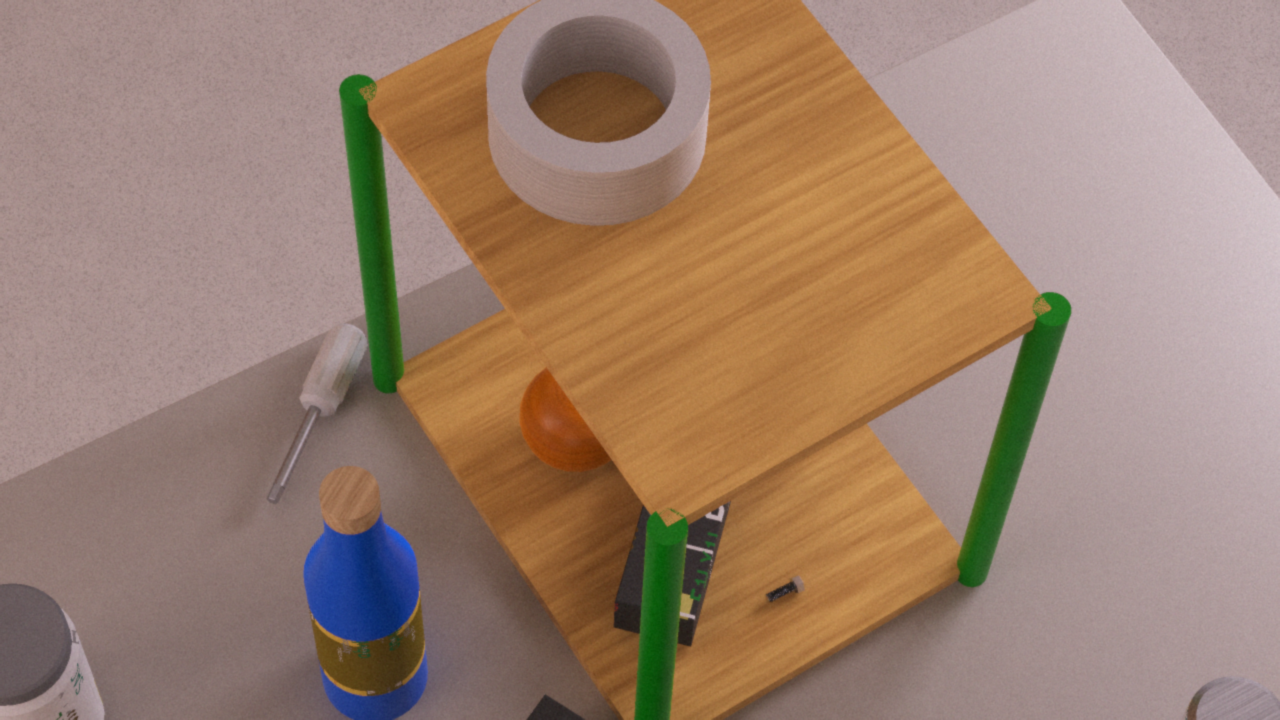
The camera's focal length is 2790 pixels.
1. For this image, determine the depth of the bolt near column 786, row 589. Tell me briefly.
About 161 centimetres from the camera.
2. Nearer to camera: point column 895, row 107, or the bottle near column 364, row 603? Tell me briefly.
Going with the bottle near column 364, row 603.
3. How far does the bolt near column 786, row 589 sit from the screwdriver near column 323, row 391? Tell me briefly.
approx 30 centimetres
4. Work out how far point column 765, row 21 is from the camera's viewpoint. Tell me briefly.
Roughly 145 centimetres.
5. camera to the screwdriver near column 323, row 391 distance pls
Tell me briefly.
Depth: 166 centimetres.
